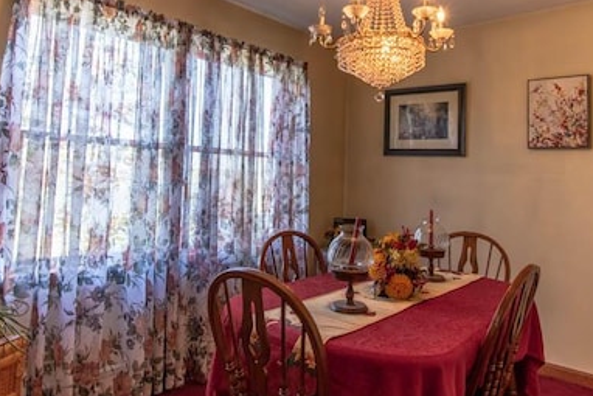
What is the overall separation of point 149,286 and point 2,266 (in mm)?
777

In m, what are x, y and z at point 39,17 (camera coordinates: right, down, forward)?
(-1.24, -0.88, 2.30)

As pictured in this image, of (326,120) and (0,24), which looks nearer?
(0,24)

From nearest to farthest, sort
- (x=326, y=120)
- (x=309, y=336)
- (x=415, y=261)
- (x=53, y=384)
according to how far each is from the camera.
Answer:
(x=309, y=336), (x=415, y=261), (x=53, y=384), (x=326, y=120)

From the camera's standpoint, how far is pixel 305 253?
10.5 ft

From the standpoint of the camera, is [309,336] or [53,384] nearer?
[309,336]

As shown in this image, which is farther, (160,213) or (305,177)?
(305,177)

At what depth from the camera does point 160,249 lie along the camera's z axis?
286 cm

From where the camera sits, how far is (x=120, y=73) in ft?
8.62

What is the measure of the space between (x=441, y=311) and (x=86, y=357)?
1.81 metres

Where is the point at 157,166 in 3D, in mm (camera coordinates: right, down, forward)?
(-793, -187, 2787)

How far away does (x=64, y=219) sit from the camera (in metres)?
2.47

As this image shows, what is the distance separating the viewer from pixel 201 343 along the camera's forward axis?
3.10m

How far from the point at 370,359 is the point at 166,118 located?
193cm

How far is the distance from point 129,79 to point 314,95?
5.72 feet

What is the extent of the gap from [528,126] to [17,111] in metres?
3.10

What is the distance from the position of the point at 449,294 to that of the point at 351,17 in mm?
1305

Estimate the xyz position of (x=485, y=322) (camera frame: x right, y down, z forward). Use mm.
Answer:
(704, 455, 1819)

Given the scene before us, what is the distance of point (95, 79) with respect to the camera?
2534 mm

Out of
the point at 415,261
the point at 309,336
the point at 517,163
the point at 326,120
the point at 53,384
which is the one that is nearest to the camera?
the point at 309,336

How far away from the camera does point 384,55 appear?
6.63ft

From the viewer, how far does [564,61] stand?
312 centimetres

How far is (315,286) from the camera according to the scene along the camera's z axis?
2300mm
